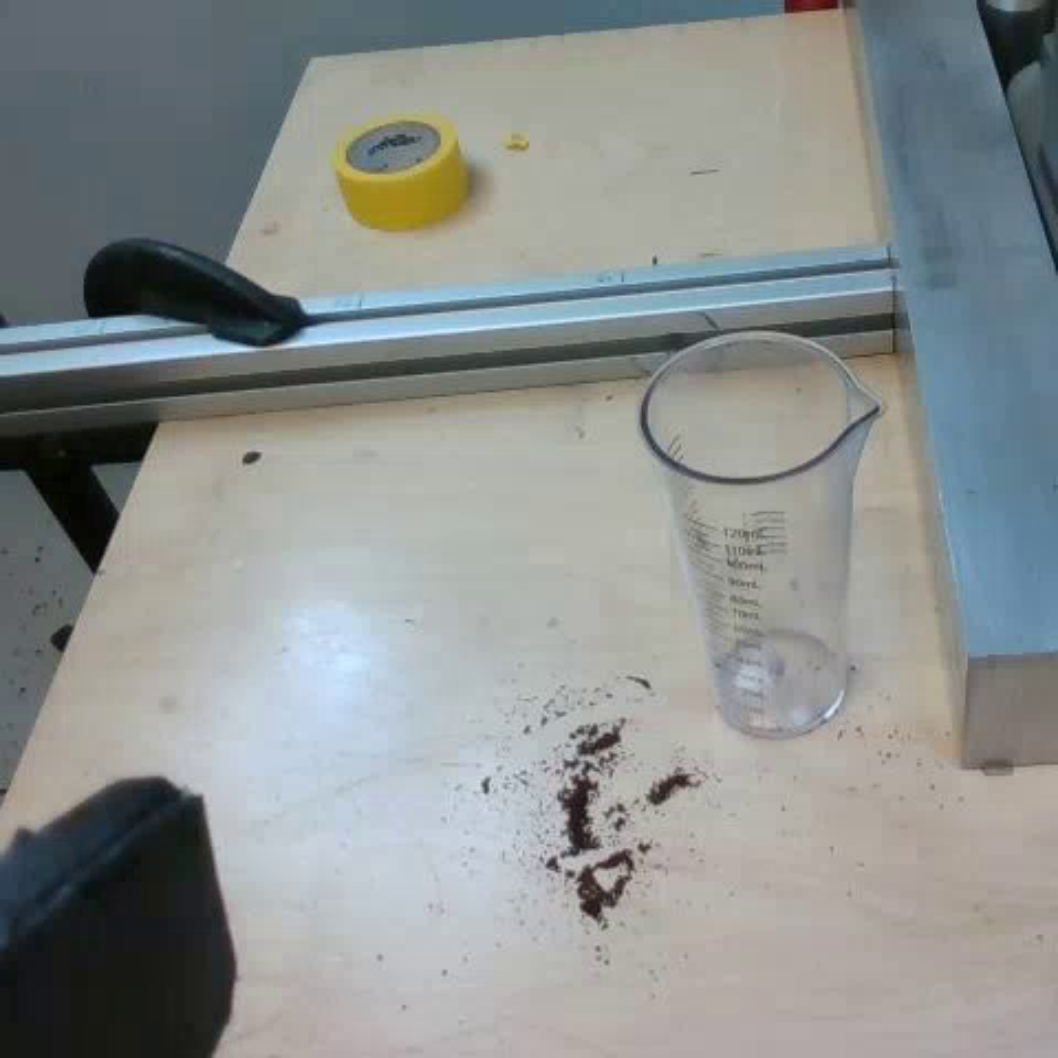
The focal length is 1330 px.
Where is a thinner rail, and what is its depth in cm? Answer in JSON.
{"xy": [441, 331], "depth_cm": 49.5}
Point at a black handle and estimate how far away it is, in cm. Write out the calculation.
Location: (188, 287)
Opposite edges: (84, 271), (308, 313)
Apparent span = √((308 - 84)² + (313 - 271)²) = 228 px
Real span ≈ 9.2 cm
Depth = focal length × real span / apparent span = 1330 × 9.2 / 228 = 53.7 cm
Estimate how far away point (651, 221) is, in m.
0.58
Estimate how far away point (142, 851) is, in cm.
10.3
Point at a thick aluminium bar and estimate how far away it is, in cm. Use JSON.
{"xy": [1015, 397], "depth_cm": 40.4}
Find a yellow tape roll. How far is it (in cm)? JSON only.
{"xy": [402, 170], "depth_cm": 58.6}
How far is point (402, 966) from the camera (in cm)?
35.6
